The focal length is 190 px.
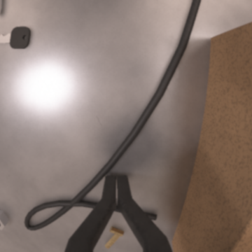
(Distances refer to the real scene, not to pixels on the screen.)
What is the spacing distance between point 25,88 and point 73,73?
0.046 m

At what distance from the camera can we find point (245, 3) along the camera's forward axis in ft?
0.363

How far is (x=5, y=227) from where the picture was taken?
19.6 cm

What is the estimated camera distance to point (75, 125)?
0.486 ft

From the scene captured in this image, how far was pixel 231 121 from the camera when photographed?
0.094 m

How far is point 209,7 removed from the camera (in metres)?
0.116

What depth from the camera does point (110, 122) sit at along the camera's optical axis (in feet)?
0.478

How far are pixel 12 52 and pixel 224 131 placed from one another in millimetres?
172

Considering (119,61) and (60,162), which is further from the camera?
(60,162)

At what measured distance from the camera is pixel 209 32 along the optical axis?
0.122 metres

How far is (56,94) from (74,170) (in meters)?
0.068

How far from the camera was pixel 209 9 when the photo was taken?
0.116m

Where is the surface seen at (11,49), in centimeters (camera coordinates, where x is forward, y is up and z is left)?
(13.2, 6.6, 9.8)

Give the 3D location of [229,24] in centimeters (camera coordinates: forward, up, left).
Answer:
(11.8, 8.0, -8.2)
